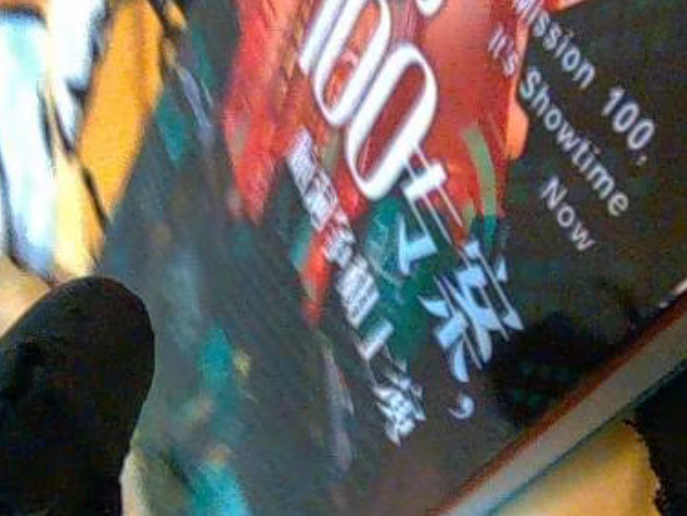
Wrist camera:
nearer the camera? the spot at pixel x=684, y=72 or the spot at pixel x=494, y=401 The spot at pixel x=684, y=72.
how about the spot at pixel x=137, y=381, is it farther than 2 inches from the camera Yes.
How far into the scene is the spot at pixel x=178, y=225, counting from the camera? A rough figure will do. 7 inches.
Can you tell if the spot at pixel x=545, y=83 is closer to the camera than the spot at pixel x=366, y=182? Yes.
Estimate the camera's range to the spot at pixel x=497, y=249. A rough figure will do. 3 inches.
